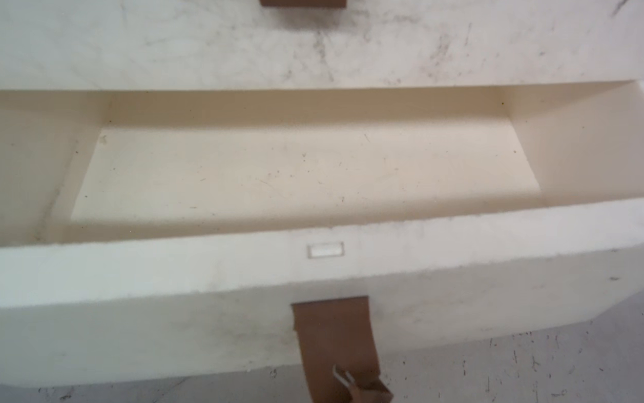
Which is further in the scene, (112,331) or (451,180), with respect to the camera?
(451,180)

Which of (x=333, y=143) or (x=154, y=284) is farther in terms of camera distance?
(x=333, y=143)

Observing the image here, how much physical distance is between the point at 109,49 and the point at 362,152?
11.0 centimetres

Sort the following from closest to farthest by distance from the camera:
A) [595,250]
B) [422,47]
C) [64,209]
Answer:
[595,250]
[422,47]
[64,209]

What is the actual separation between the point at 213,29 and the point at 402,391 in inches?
7.62

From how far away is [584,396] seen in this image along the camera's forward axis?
183mm

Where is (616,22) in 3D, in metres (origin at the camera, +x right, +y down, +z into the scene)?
(0.086, -0.049, 0.093)

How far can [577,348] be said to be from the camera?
20.0cm

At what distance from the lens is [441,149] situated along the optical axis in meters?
0.181

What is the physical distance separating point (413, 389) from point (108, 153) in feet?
0.664

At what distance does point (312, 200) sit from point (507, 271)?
99mm

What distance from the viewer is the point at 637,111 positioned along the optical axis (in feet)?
0.368

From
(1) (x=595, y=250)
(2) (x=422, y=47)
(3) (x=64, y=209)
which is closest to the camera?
(1) (x=595, y=250)

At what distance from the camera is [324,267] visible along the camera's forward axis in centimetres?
8.0

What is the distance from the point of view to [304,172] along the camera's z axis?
0.176m

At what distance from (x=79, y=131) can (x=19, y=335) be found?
0.373 ft

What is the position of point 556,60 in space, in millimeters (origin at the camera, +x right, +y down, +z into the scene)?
(73, -41, 102)

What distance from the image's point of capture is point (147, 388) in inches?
8.31

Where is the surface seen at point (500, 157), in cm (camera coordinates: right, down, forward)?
(9.8, -2.3, 17.8)

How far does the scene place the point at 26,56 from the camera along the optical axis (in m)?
0.107

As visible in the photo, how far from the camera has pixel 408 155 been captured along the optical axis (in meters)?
0.180

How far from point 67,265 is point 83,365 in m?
0.054

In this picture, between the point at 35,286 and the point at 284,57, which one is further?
the point at 284,57
